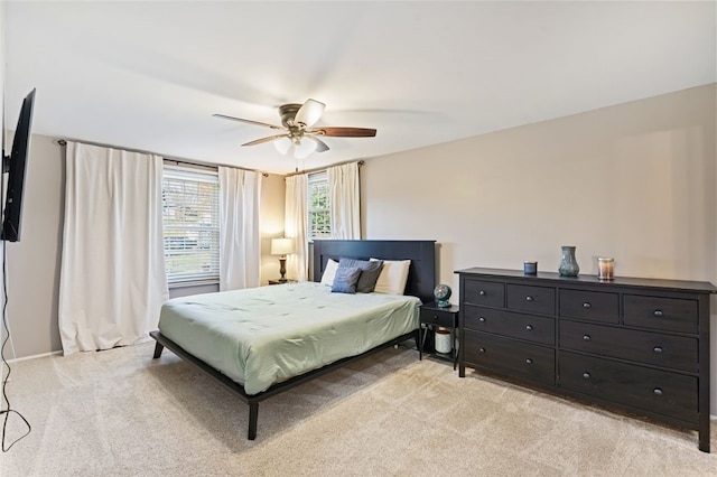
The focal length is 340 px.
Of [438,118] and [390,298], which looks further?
[390,298]

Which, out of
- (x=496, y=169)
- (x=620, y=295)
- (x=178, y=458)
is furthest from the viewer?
(x=496, y=169)

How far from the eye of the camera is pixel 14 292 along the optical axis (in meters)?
3.52

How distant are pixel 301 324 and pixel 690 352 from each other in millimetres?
2638

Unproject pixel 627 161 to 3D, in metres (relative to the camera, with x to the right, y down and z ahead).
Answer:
(2.24, -0.64, 2.79)

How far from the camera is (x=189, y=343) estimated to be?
2.88 meters

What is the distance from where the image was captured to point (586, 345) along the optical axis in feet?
8.33

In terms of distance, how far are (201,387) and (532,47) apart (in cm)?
355

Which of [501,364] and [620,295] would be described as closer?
[620,295]

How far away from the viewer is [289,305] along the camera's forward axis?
3.40 meters

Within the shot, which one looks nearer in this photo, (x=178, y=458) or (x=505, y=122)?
(x=178, y=458)

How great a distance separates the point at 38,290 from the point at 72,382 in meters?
1.34

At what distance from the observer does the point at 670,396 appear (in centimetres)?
221

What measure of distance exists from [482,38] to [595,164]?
1.79 m

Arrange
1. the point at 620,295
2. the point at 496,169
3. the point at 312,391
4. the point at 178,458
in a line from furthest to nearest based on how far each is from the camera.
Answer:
1. the point at 496,169
2. the point at 312,391
3. the point at 620,295
4. the point at 178,458

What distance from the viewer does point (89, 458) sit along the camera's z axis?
2.02 meters

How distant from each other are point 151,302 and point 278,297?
6.02 ft

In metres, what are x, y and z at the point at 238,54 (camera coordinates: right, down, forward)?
(-0.74, -1.13, 2.05)

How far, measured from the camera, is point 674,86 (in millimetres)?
2508

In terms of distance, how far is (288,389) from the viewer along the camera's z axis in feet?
7.93

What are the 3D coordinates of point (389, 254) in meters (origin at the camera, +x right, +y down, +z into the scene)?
(0.40, 0.21, 4.40)

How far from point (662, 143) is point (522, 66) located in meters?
1.44

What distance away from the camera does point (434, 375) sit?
10.5 feet
